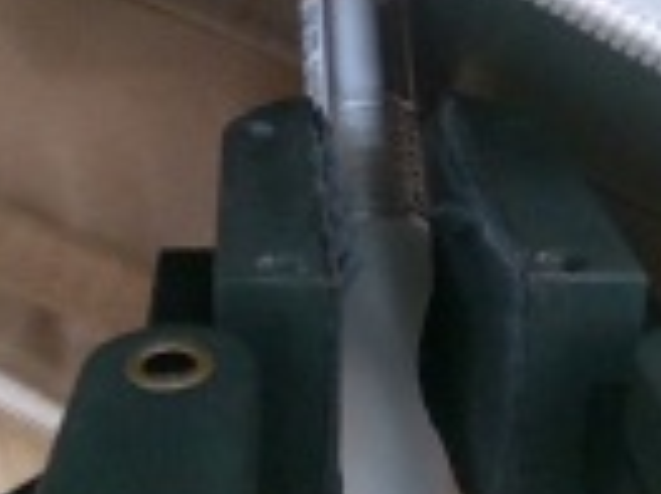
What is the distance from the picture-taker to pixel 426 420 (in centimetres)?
9.1

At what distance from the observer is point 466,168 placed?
8.7 centimetres

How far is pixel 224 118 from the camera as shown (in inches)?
5.28

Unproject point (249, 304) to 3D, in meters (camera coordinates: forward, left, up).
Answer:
(0.072, 0.005, -0.004)

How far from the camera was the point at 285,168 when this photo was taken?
0.087 meters

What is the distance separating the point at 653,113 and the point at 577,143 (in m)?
0.010

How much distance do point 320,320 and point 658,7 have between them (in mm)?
30

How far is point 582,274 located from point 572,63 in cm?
6.8

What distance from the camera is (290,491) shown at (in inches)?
2.95

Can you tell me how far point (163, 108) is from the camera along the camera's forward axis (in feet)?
0.440

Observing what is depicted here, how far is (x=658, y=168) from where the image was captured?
132 millimetres

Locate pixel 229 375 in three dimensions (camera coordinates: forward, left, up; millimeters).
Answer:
(68, 6, -8)

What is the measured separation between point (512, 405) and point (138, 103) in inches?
2.93

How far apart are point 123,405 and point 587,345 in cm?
3.0

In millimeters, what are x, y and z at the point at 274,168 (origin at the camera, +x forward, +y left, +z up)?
(87, 4, 6)

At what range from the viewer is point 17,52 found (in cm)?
13.5

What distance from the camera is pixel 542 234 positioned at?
78 millimetres
